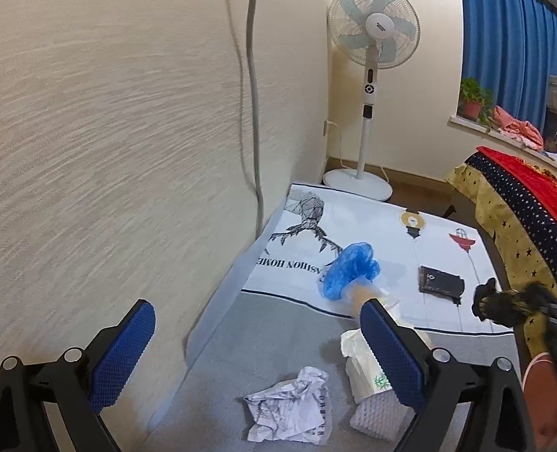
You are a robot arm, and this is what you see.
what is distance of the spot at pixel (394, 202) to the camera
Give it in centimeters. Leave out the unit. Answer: 129.2
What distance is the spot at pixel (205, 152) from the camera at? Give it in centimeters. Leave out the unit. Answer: 22.0
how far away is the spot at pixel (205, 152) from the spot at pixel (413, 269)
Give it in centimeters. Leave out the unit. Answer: 38.7
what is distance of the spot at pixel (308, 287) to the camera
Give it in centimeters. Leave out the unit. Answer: 37.6
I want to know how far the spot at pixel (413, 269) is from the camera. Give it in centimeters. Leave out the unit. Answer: 41.1
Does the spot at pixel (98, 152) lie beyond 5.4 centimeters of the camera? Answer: yep
